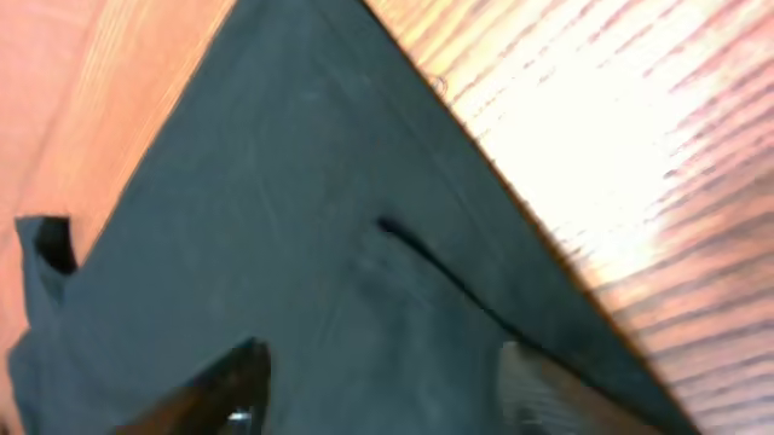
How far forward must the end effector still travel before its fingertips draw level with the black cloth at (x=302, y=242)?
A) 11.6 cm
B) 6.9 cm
A
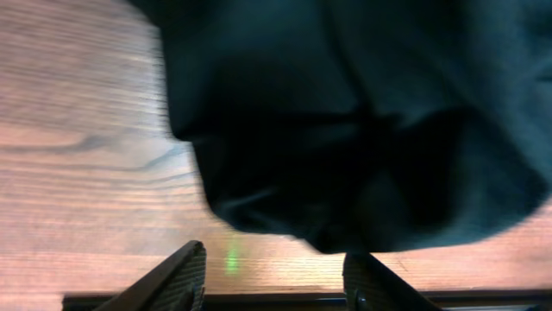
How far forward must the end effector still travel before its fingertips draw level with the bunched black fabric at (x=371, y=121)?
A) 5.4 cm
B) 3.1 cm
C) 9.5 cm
A
